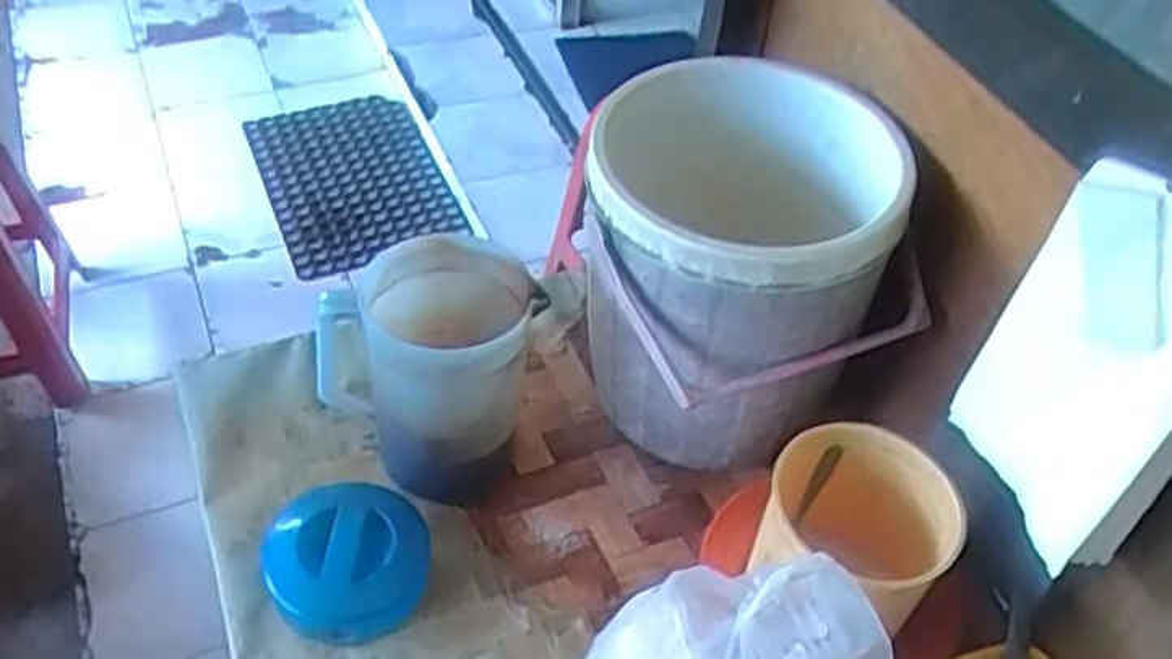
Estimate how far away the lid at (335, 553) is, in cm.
84.2
